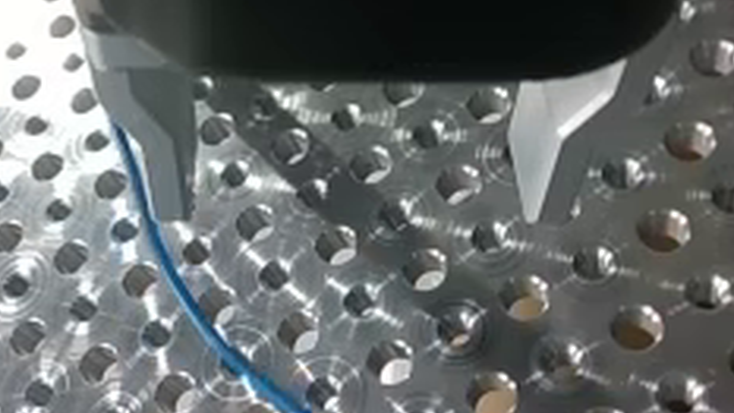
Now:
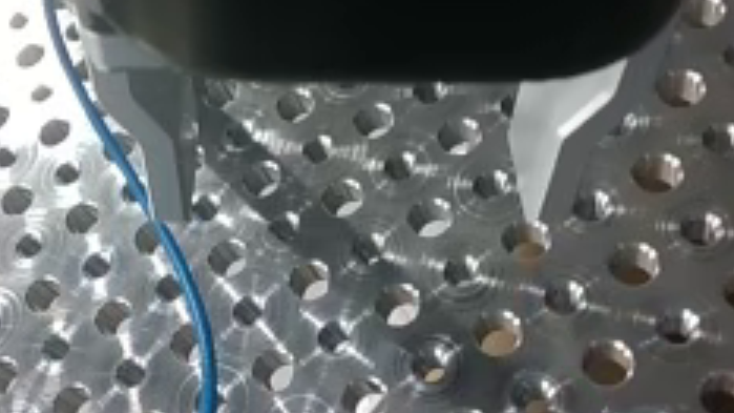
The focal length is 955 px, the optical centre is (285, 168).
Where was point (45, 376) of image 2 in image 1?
[73, 336]
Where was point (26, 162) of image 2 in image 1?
[57, 129]
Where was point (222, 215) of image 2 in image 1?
[250, 181]
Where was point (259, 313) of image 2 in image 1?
[286, 277]
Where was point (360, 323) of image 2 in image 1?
[386, 288]
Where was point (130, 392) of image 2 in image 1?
[157, 353]
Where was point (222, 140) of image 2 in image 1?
[250, 109]
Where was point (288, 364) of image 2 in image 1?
[313, 328]
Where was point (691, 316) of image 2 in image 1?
[721, 282]
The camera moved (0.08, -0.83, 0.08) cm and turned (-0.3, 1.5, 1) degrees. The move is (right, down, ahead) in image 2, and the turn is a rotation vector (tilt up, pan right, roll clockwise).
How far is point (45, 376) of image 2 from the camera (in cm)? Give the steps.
Same point in image 1: (73, 336)
Lens distortion: small
Corrected for the turn = (73, 336) rotated by (0.3, -1.5, -1) degrees = (50, 336)
Disparity in y = 336 - 376 = -40 px
Pixels from centre = 336 - 168 = 168 px
Depth = (focal length * move down - pixels from centre * move ahead) / disparity = (955 * (-0.83) - 168 * 0.08) / (-40) = (-792.65 - 13.44) / (-40) = -806.09 / (-40) = 20.2 cm
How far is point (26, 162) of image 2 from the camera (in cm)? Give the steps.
Same point in image 1: (57, 129)
Lens distortion: small
Corrected for the turn = (57, 129) rotated by (0.3, -1.5, -1) degrees = (30, 128)
Disparity in y = 128 - 162 = -34 px
Pixels from centre = 128 - 168 = -40 px
Depth = (focal length * move down - pixels from centre * move ahead) / disparity = (955 * (-0.83) - (-40) * 0.08) / (-34) = (-792.65 - (-3.2)) / (-34) = -789.45 / (-34) = 23.2 cm
